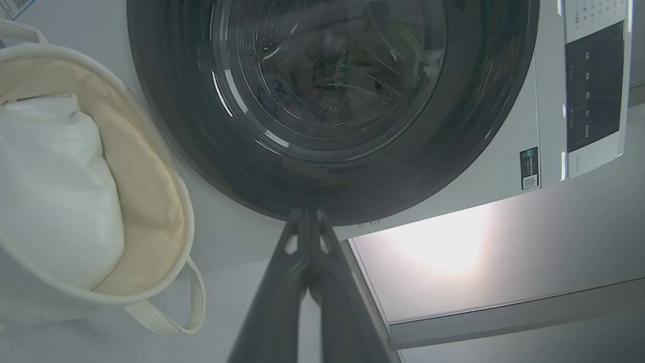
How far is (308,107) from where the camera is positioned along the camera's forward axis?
449 mm

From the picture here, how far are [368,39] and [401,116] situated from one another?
0.114m

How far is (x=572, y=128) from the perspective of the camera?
1.303ft

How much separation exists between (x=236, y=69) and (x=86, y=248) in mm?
336

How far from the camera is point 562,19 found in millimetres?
336

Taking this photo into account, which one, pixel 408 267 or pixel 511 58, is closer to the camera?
pixel 511 58

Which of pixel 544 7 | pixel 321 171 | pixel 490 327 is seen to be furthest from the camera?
pixel 490 327

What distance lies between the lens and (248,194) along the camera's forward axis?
1.485 feet

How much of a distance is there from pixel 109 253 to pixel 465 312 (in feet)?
6.867

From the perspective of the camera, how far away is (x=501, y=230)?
1.596 m

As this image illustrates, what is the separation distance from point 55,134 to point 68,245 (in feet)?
0.520

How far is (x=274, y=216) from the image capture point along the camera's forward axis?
46.4cm

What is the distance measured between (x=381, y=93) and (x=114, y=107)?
0.399 meters

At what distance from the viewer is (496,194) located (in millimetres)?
448

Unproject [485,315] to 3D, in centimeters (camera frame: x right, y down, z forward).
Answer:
(104.3, 86.2, 185.2)

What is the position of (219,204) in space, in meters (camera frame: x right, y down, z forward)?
(-0.189, 0.043, 0.525)

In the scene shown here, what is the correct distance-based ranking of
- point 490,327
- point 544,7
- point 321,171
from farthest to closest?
point 490,327 > point 321,171 > point 544,7

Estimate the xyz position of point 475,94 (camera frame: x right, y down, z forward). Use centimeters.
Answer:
(19.1, -10.8, 36.6)

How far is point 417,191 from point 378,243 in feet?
4.753

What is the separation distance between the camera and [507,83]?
1.137 ft

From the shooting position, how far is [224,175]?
1.452 feet

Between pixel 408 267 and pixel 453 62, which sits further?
pixel 408 267

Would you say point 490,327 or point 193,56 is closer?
point 193,56
